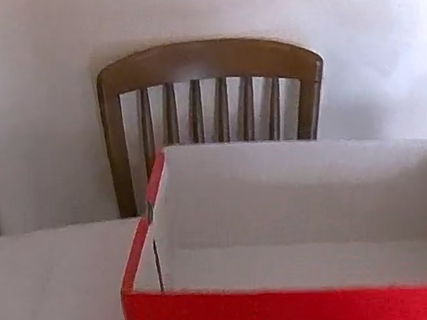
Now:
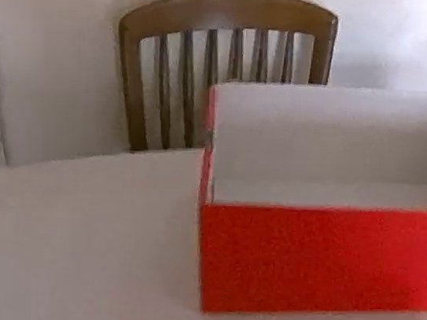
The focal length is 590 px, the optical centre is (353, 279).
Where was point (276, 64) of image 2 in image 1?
[263, 112]
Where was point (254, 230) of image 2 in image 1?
[186, 319]
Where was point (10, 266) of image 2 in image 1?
out of view
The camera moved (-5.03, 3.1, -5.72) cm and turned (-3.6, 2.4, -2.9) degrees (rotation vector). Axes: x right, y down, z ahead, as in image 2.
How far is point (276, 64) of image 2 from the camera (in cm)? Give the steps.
Match in image 1: (263, 112)
Lens distortion: too large to triangulate
Depth: about 122.0 cm
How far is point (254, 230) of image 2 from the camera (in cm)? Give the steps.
Match in image 1: (186, 319)
Lens distortion: too large to triangulate
Depth: about 41.0 cm
